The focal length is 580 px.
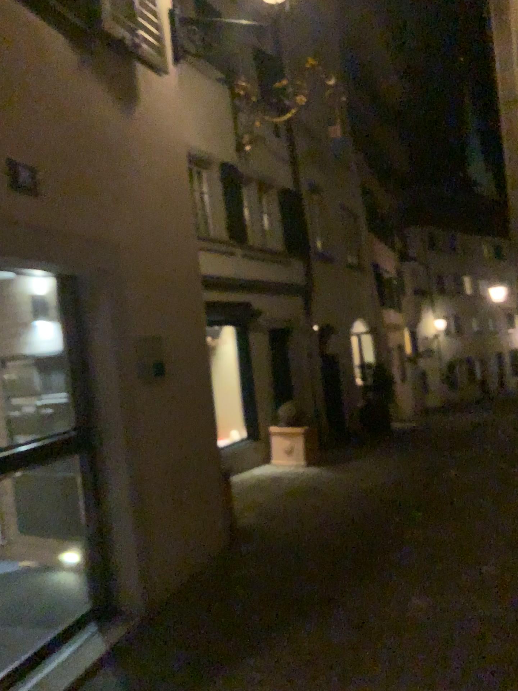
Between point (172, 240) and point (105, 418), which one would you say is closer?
point (105, 418)

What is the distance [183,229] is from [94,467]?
6.49ft

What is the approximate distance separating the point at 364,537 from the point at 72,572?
2346 mm

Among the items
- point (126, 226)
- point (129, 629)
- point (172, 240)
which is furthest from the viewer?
point (172, 240)

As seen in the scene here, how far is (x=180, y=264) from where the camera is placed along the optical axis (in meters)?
4.46

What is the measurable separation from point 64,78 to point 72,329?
1.46 metres

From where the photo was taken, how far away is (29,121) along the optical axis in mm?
2867

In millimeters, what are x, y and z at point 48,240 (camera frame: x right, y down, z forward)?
(-1063, -532, 2936)

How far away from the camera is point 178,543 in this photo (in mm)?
3940

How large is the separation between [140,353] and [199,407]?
86 cm

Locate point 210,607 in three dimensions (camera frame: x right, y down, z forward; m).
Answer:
(-0.30, 1.64, 3.67)

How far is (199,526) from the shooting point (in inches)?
168

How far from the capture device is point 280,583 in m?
4.00

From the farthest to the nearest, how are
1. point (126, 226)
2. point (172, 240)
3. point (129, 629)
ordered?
point (172, 240) → point (126, 226) → point (129, 629)

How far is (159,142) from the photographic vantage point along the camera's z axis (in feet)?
14.0

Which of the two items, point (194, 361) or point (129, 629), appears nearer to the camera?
point (129, 629)

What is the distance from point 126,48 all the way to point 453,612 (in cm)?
411

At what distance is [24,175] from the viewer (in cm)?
279

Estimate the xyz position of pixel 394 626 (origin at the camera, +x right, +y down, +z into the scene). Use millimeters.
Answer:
(758, 1575, 3293)

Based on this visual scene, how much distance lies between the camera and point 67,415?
3656 millimetres

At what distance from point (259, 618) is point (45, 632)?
1.26m

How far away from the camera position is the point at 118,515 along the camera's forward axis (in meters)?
3.55
